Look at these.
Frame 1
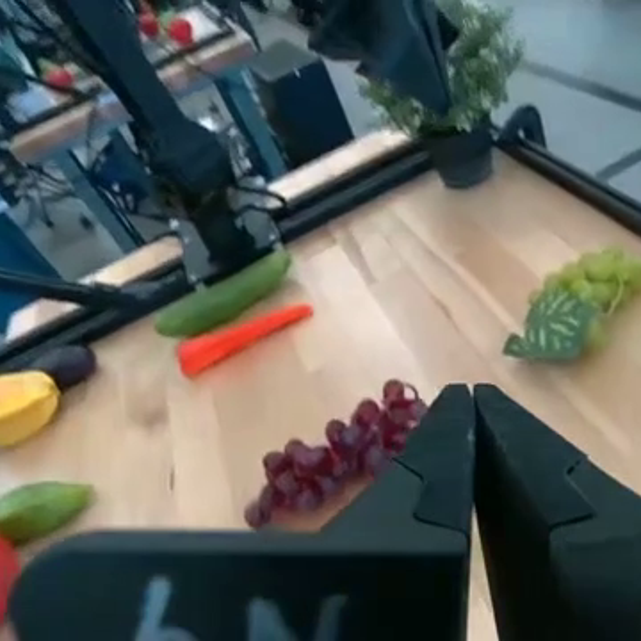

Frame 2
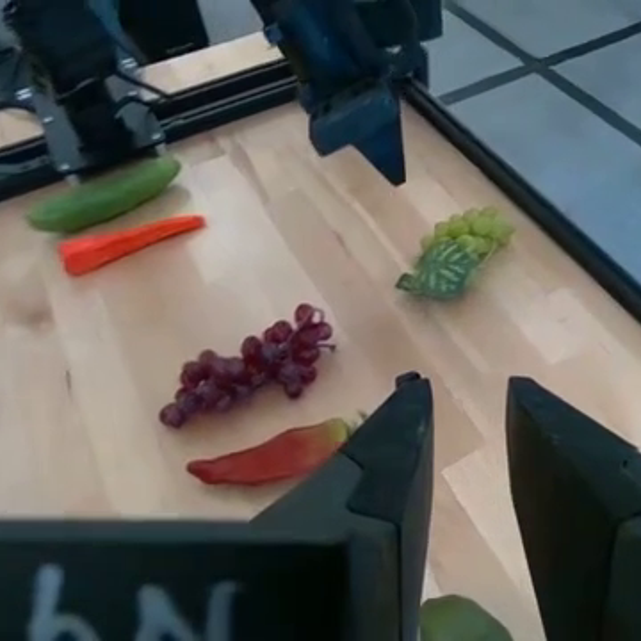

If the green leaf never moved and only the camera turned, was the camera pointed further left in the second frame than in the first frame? no
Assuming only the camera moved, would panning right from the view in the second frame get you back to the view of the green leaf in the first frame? no
